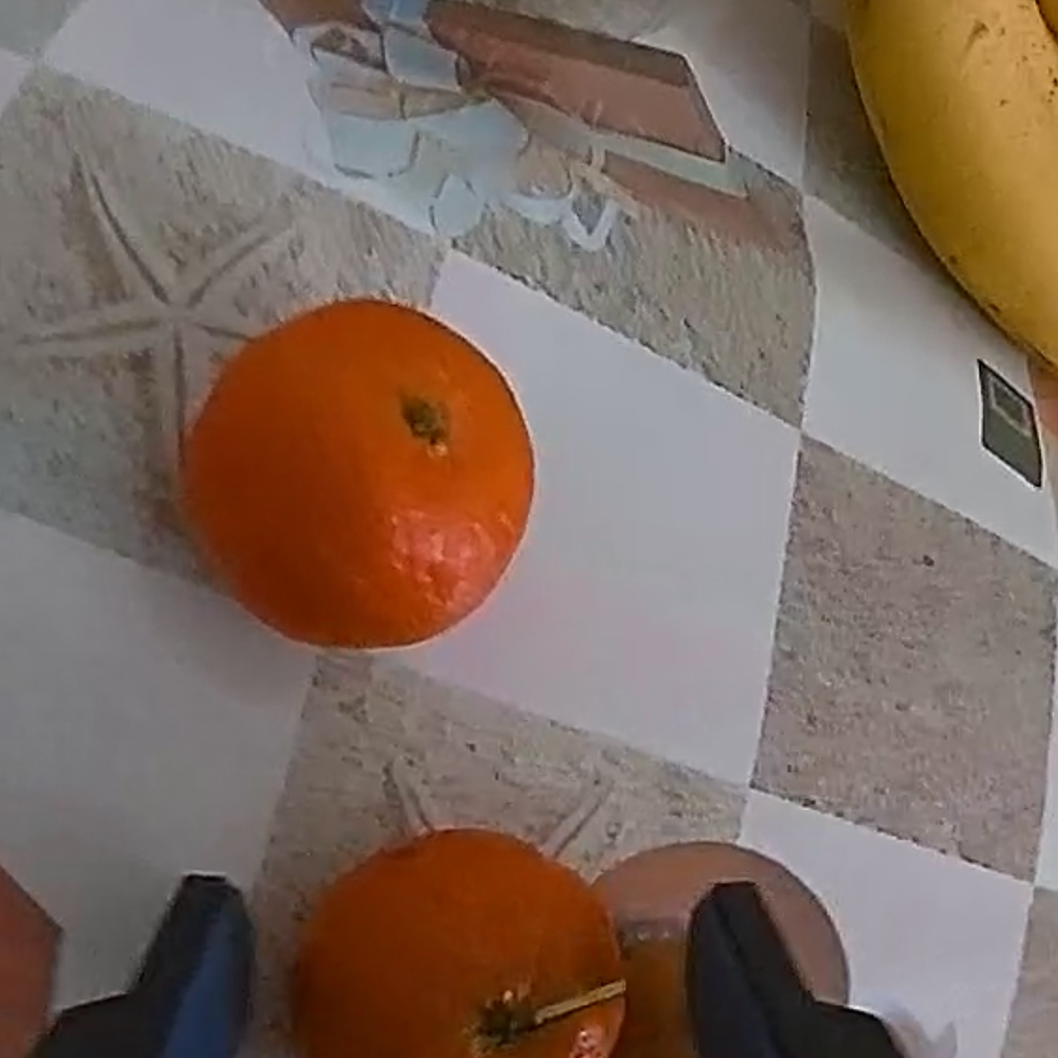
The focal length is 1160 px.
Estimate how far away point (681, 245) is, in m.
0.188
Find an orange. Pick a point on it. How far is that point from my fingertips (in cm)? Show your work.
Where the fingertips would meet: at (455, 900), depth ≈ 13.1 cm
Orange: at (359, 451), depth ≈ 11.8 cm
Ahead = object depth - fingertip depth = 11.8 - 13.1 = -1.3 cm
Right of the fingertips ≈ -1.0 cm
Down from the fingertips ≈ -5.0 cm
Straight-line distance = sqrt(ahead^2 + right^2 + down^2) = sqrt((-1.3)^2 + (-1.0)^2 + (-5.0)^2) = 5.3 cm
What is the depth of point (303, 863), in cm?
13.6
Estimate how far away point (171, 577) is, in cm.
13.8
